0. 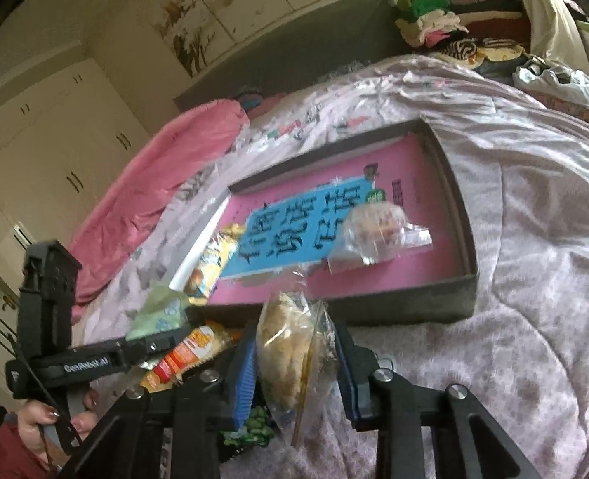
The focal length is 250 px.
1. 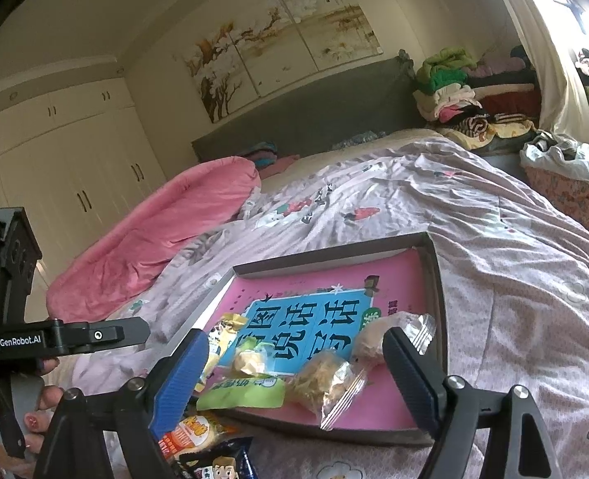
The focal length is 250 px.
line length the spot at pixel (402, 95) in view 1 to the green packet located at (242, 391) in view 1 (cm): 211.0
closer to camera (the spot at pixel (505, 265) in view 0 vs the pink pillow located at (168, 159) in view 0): spot at pixel (505, 265) in view 0
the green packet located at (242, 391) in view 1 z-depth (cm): 17.0
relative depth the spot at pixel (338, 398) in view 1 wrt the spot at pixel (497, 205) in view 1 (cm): -16.6
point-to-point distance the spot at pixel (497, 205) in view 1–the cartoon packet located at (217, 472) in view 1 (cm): 47.0
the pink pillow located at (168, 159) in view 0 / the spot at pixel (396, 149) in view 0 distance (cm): 81.0
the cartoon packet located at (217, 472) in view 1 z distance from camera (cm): 10.7
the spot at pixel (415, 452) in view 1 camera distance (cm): 10.4
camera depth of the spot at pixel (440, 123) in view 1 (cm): 129.3
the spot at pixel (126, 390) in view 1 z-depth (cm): 5.9
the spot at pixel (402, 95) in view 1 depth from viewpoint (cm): 161.9
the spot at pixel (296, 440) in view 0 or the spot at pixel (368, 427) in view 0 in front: spot at pixel (368, 427) in view 0
